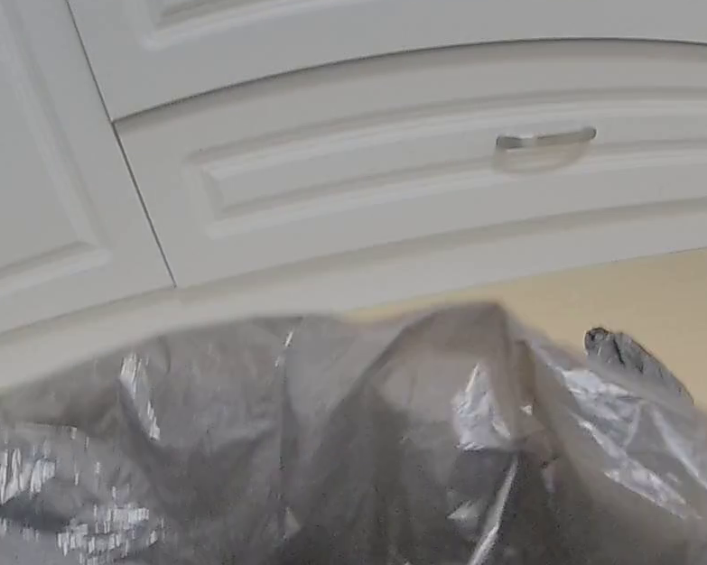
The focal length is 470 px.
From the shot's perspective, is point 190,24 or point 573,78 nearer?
point 190,24

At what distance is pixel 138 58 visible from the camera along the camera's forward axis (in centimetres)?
35.9

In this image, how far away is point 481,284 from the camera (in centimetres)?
55.4

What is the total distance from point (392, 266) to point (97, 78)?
0.34m

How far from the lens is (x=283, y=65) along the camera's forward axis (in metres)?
0.39

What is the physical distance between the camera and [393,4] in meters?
0.37

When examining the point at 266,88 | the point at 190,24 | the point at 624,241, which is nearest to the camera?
the point at 190,24

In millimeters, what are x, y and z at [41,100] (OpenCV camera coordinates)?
(-271, -175, 363)

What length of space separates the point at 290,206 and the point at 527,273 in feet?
0.96

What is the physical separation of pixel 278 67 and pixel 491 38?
7.29 inches

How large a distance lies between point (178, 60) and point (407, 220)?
0.26m

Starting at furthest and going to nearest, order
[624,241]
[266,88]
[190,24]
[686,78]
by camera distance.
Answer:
[624,241]
[686,78]
[266,88]
[190,24]

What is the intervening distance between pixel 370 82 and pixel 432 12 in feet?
0.26

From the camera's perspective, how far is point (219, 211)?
1.478ft

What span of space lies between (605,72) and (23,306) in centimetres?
66.2

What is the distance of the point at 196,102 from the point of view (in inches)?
15.48

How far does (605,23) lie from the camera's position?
0.40m

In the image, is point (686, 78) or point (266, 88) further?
point (686, 78)

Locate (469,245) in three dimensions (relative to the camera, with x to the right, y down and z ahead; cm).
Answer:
(12.8, -4.3, 52.3)

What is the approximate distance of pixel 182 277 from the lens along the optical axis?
47.6cm

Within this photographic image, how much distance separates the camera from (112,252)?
17.67 inches

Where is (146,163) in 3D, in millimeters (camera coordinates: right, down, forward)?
(-188, -116, 412)
